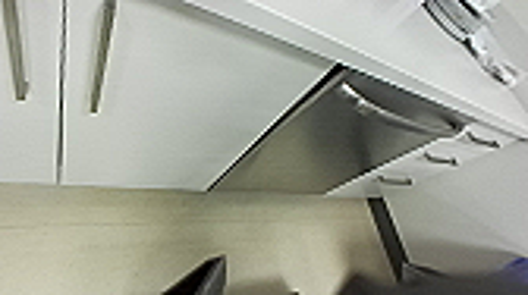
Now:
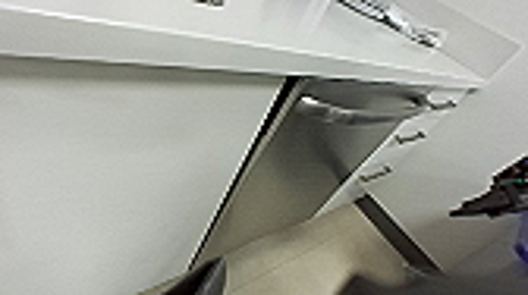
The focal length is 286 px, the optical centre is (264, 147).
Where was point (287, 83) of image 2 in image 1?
[335, 68]
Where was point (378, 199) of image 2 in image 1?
[391, 206]
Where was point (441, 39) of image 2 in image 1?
[517, 80]
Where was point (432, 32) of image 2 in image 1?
[510, 70]
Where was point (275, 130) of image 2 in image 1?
[312, 101]
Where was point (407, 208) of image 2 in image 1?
[412, 223]
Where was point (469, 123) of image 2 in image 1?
[506, 169]
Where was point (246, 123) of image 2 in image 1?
[291, 87]
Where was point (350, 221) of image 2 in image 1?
[355, 213]
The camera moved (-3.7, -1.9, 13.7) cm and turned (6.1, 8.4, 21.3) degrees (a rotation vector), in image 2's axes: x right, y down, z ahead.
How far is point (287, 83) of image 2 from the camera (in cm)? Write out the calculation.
Match in image 1: (335, 68)
Lens distortion: small
With the camera's turn undone = (335, 68) rotated by (-6.1, -8.4, -21.3) degrees = (265, 89)
Shift in x = 265 − 287 = -22 px
Pixels from centre = 265 − 264 = 1 px
Depth = (focal length × move right − pixels from centre × move ahead) ÷ shift = (286 × (-3.7) − 1 × 13.7) ÷ (-22) = (-1058.2 − 13.7) ÷ (-22) = -1071.9 ÷ (-22) = 48.7 cm
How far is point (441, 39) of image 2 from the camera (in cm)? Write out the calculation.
Match in image 1: (517, 80)
Lens distortion: small
With the camera's turn undone = (517, 80) rotated by (-6.1, -8.4, -21.3) degrees = (415, 47)
Shift in x = 415 − 441 = -26 px
Pixels from centre = 415 − 264 = 151 px
Depth = (focal length × move right − pixels from centre × move ahead) ÷ shift = (286 × (-3.7) − 151 × 13.7) ÷ (-26) = (-1058.2 − 2068.7) ÷ (-26) = -3126.9 ÷ (-26) = 120.3 cm
